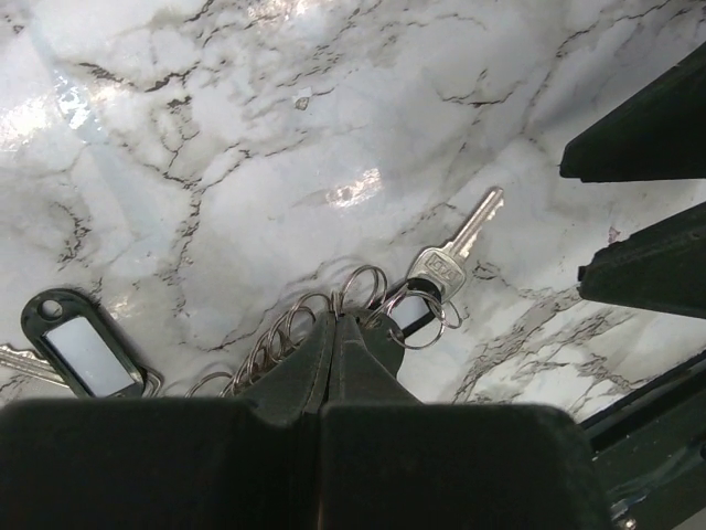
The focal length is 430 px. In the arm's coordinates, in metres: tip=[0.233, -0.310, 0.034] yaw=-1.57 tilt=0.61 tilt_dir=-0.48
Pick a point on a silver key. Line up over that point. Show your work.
Silver key: at (439, 265)
Going straight down, the gripper lands at: (323, 302)
Offset right in the picture ≈ 0.049 m
Offset up in the picture ≈ 0.010 m
Picture right, in the arm's axes = (cos(yaw), sin(yaw)) = (cos(-1.57), sin(-1.57)) = (0.001, -1.000)
Picture up, in the arm's axes = (-sin(yaw), cos(yaw)) = (1.000, 0.001)
Move = offset right × picture right + offset up × picture up = 0.049 × (0.001, -1.000) + 0.010 × (1.000, 0.001) = (0.010, -0.049) m
New position = tip + move = (0.233, -0.310) + (0.010, -0.049) = (0.243, -0.359) m
Distance to move = √(0.010² + (-0.049)²) = 0.050 m
Lined up before moving (within 0.02 m)? 0.050 ≥ 0.02, so no
